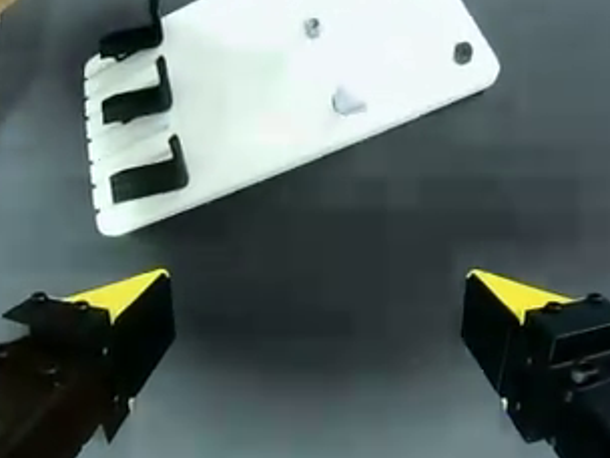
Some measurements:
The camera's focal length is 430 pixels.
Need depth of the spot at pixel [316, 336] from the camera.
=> Around 249 mm.
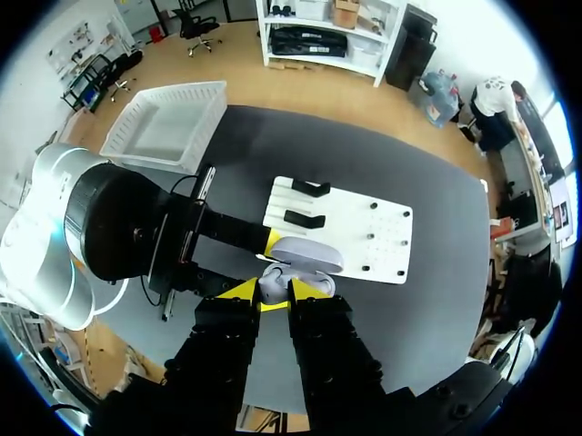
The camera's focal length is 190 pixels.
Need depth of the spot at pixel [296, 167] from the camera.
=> Around 383 mm.
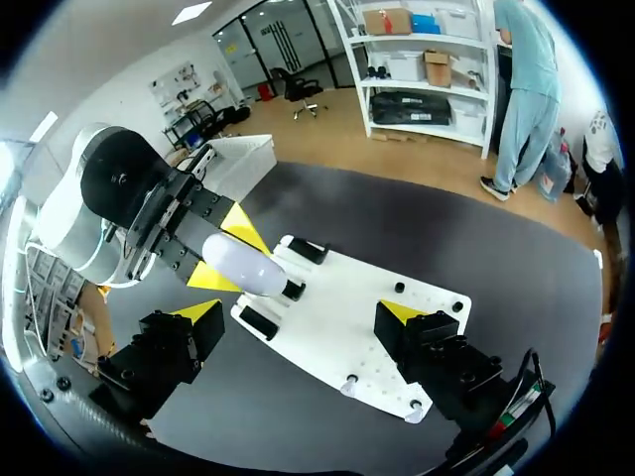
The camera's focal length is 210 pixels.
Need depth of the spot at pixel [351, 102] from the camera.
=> Around 2513 mm.
